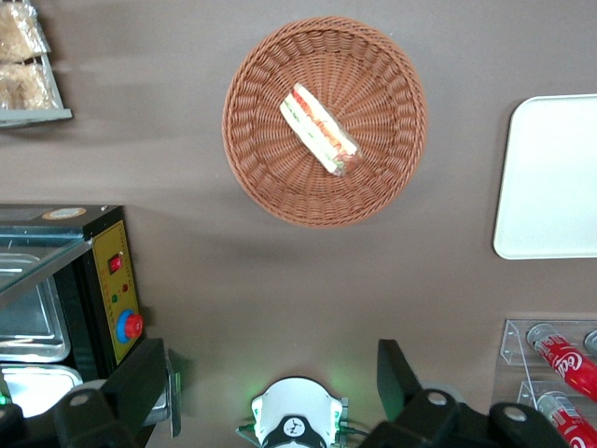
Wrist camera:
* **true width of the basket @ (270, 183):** 0.290m
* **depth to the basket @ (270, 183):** 0.582m
